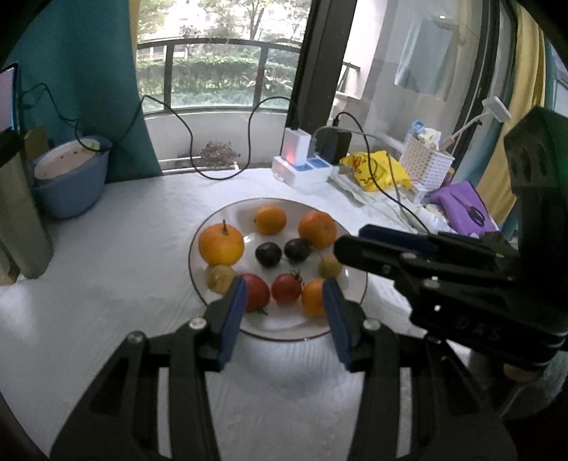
Would it be a mistake to say the dark round fruit at [269, 253] is bigger than the white basket at [426, 165]?

Yes

If the image were rotated by four quarter turns, would the white basket at [426, 165] sit on the right or left?

Right

If each had a box made to fit it snugly and you swapped their boxes, which would rattle around loosely, the dark round fruit at [269, 253] or the white basket at [426, 165]?

The dark round fruit

